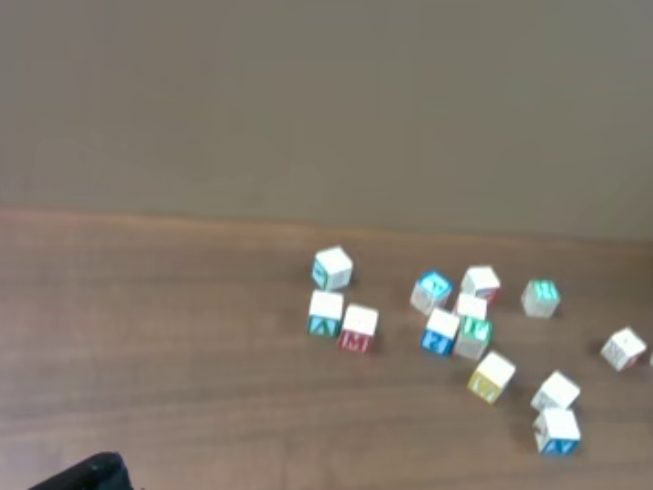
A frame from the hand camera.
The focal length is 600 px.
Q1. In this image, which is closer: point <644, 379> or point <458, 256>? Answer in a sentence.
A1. When point <644, 379> and point <458, 256> are compared by distance to the camera, the closer is point <644, 379>.

